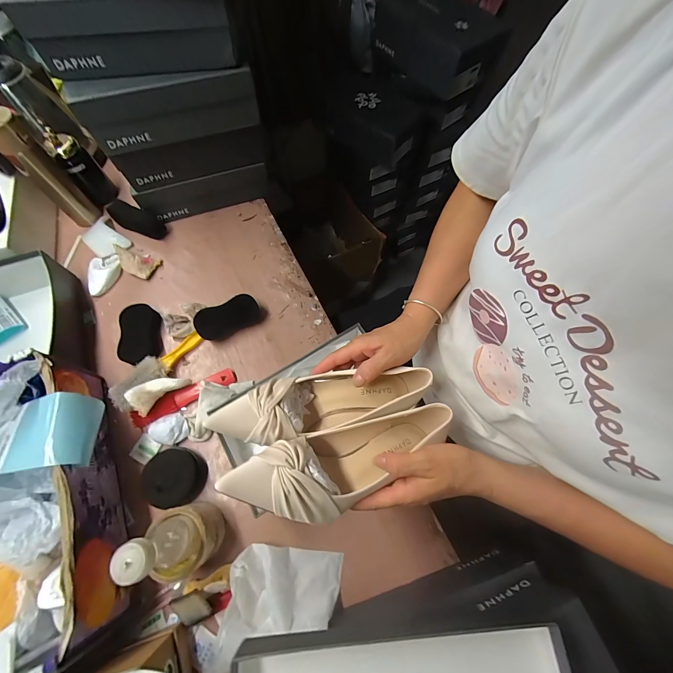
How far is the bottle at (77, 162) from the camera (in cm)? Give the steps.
Edge pixels: (45, 127), (111, 202)
Physical size across the line of sight ≈ 23.0 cm
Size in the image = √((111 - 45)² + (202 - 127)²) = 100 px
Focal length ≈ 300 px
Depth = focal length × physical size / size in the image = 300 × 23.0 / 100 = 69.0 cm
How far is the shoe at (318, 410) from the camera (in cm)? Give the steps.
Edge pixels: (205, 426), (430, 371)
Physical size across the line of sight ≈ 27.0 cm
Size in the image = √((430 - 205)² + (426 - 371)²) = 232 px
Depth = focal length × physical size / size in the image = 300 × 27.0 / 232 = 34.9 cm
